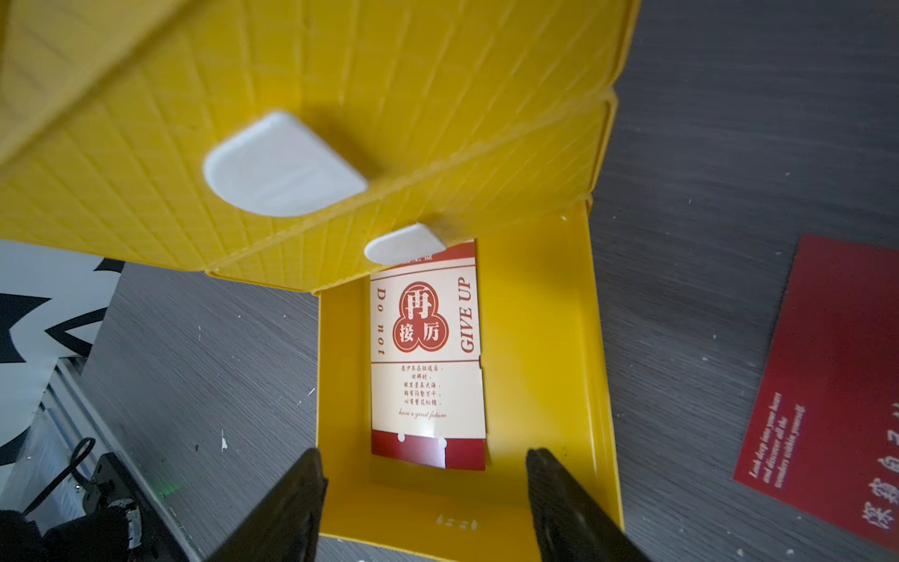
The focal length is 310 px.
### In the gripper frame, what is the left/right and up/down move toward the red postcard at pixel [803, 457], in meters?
Move 0.198 m to the right and 0.065 m down.

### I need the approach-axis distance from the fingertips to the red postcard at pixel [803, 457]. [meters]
0.051 m along the approach axis.

